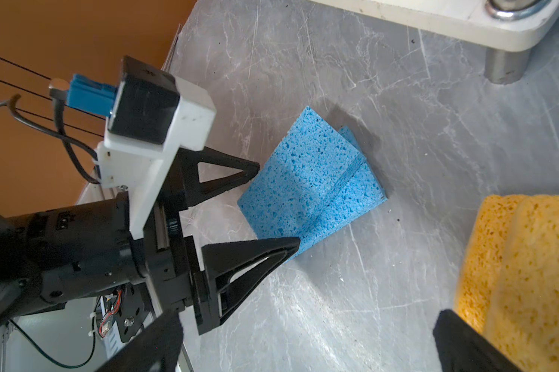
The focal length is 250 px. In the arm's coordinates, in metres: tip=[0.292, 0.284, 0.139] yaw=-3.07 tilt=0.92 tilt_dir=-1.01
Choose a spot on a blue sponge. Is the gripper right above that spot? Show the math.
Blue sponge: at (313, 162)
Spot straight below the gripper: (391, 292)
Error right in the image ≈ -0.051 m
Error up in the image ≈ 0.102 m
Image right, in the arm's axes = (cos(yaw), sin(yaw)) = (cos(-3.07), sin(-3.07)) = (-0.997, -0.072)
Image up, in the arm's axes = (-sin(yaw), cos(yaw)) = (0.072, -0.997)
Move = error right × image right + error up × image up = -0.051 × (-0.997, -0.072) + 0.102 × (0.072, -0.997) = (0.058, -0.098) m
New position = tip + move = (0.292, 0.284) + (0.058, -0.098) = (0.350, 0.186) m
Length of the move = √(0.058² + (-0.098)²) = 0.114 m
Lined up (within 0.02 m)? 0.114 ≥ 0.02, so no
